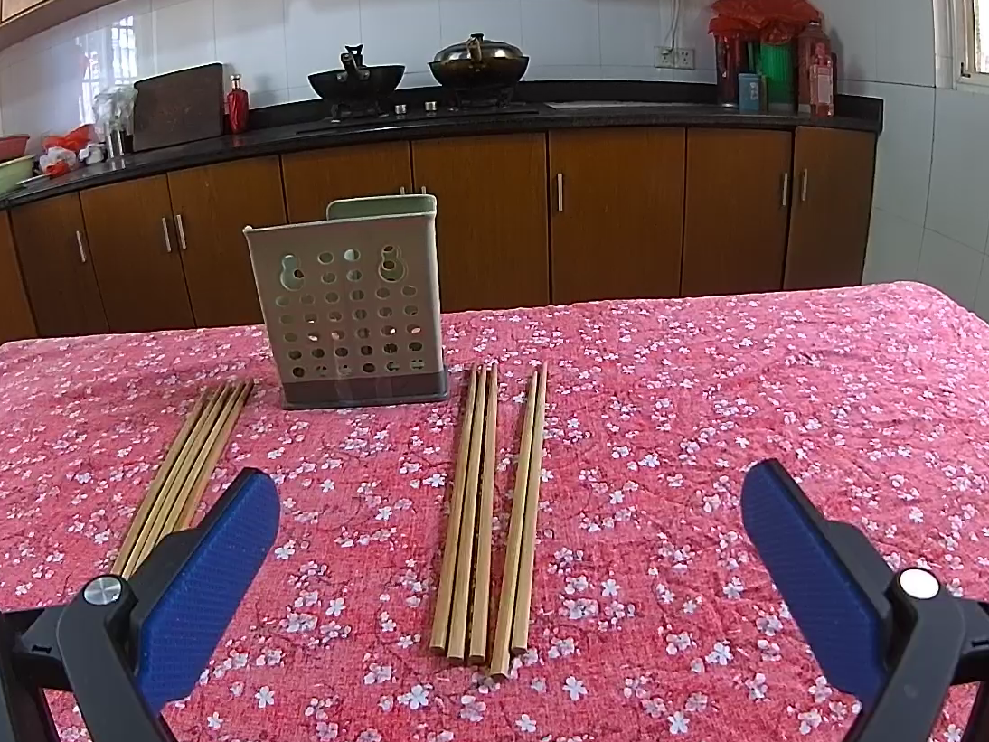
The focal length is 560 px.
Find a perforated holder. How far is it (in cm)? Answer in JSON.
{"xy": [343, 286], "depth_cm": 36.6}
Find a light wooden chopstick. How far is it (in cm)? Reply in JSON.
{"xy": [475, 376], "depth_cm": 43.1}
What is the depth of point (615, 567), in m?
0.252
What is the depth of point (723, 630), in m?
0.210
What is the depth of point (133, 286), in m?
1.514
